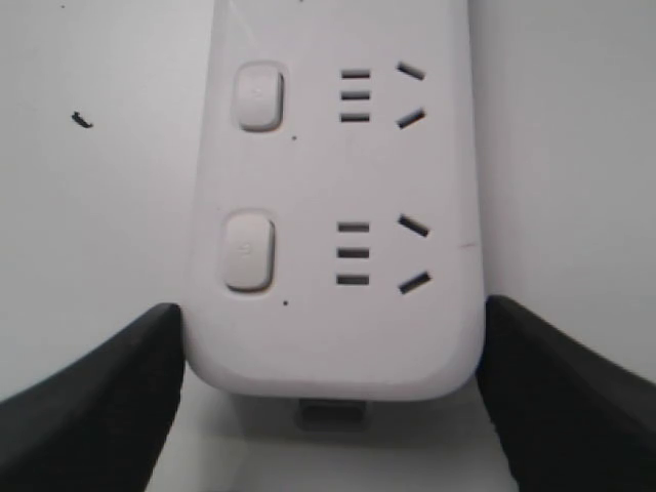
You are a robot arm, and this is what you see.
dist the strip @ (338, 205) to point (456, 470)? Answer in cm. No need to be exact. Straight line: 8 cm.
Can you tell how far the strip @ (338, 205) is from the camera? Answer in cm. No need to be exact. About 12 cm.
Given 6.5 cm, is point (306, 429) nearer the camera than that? no
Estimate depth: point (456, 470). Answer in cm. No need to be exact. I'd estimate 13 cm.
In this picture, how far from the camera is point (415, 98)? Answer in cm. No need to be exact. Around 12 cm.
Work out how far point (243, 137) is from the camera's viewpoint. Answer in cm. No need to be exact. The depth is 13 cm.
